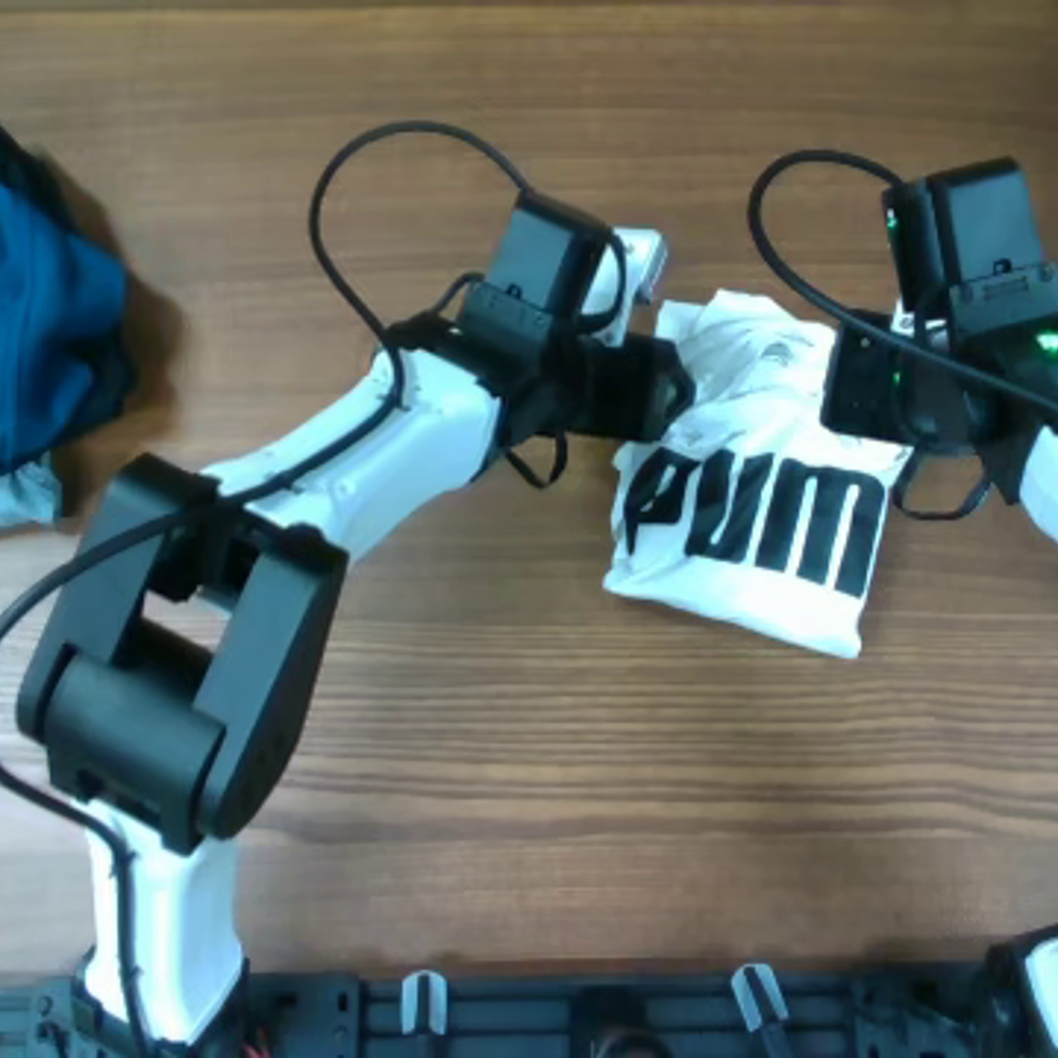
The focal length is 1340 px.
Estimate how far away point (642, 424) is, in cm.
80.8
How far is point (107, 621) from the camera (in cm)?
49.4
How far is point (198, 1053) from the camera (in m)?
0.67
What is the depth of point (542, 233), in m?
0.70
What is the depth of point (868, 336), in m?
0.71
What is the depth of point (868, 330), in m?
0.71
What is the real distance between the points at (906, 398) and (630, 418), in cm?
19.1
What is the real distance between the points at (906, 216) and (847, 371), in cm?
11.7
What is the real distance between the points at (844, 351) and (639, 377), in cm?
14.0
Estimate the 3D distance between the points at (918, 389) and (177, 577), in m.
0.35
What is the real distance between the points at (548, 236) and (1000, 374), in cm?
25.9
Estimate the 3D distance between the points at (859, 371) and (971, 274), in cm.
13.2
